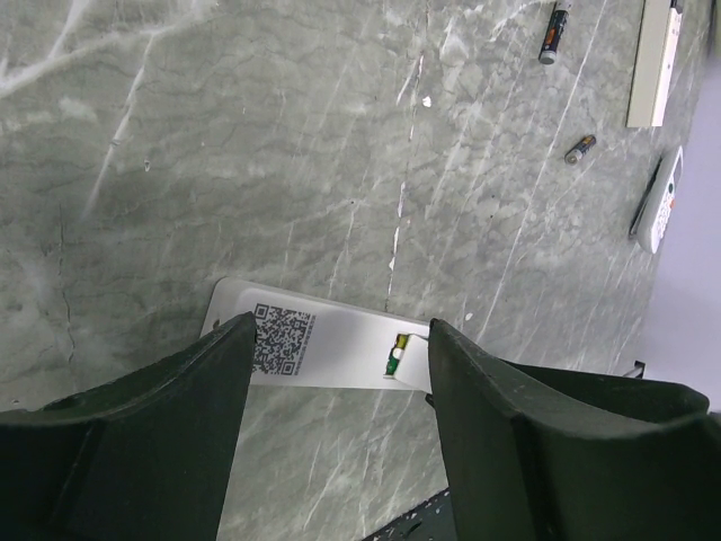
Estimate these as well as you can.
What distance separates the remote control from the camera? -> 0.487 metres
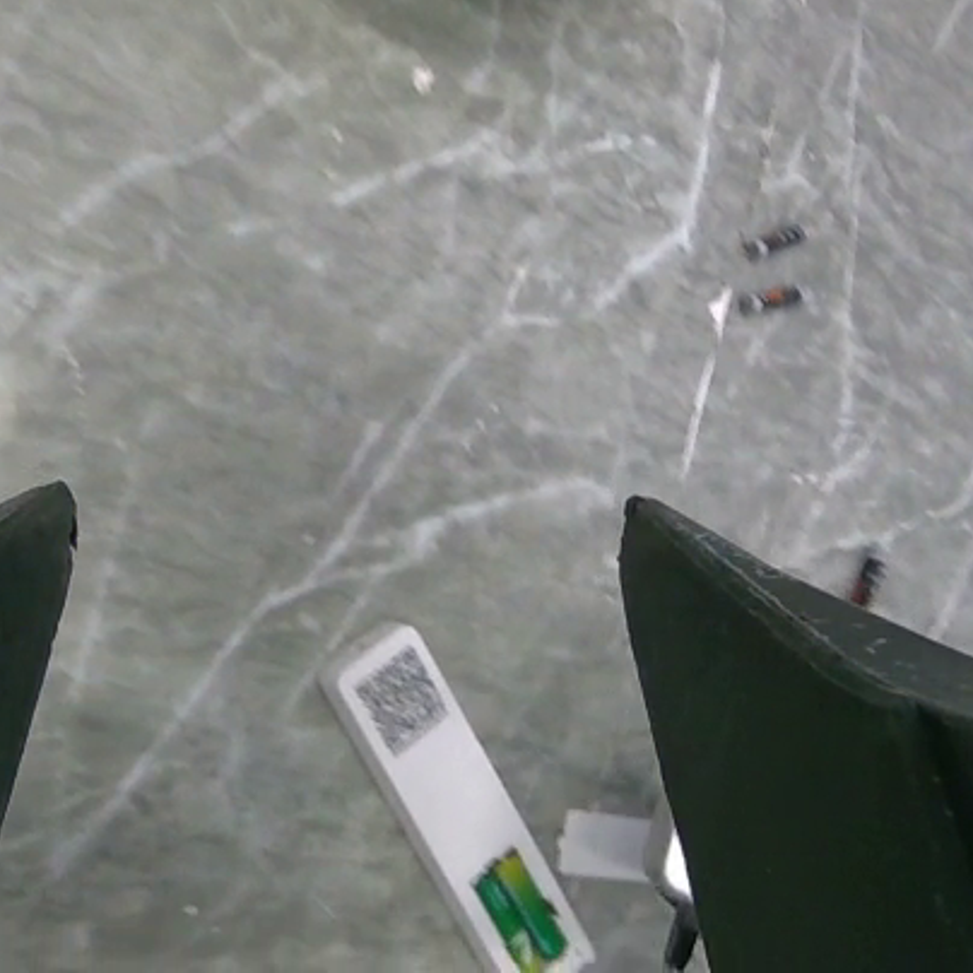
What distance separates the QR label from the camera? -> 0.322 metres
